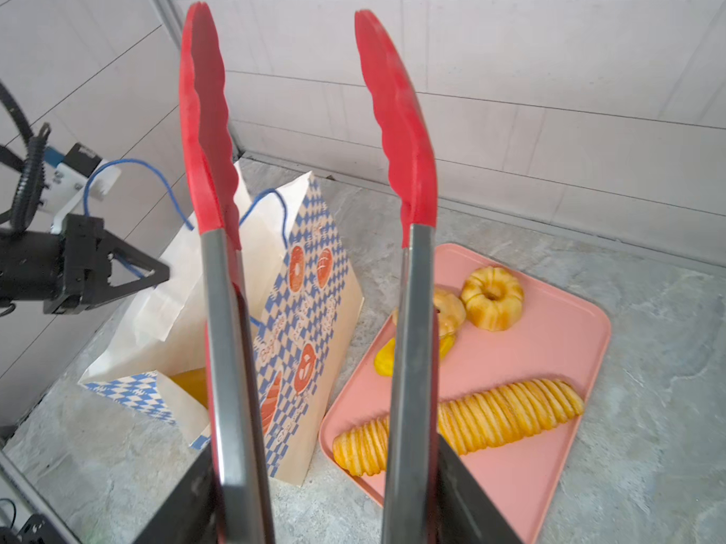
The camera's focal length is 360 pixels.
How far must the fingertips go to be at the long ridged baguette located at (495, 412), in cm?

43.8cm

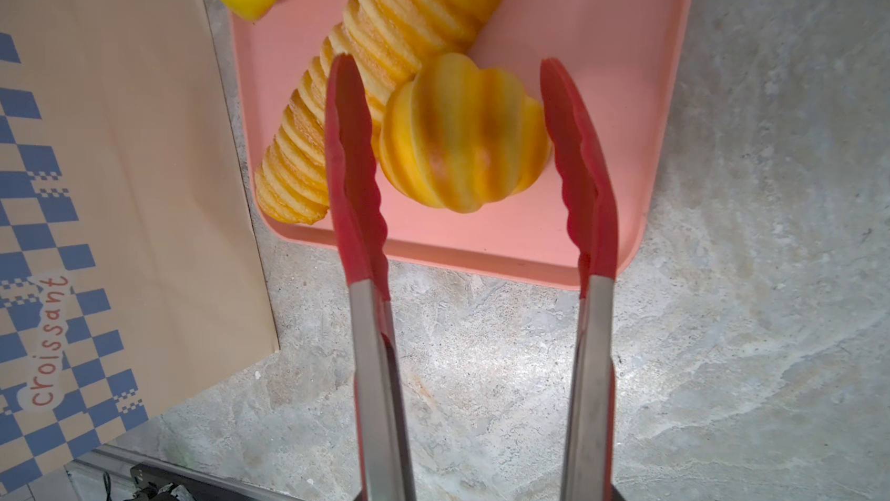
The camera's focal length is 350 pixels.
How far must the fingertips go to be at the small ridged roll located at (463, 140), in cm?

13.5cm

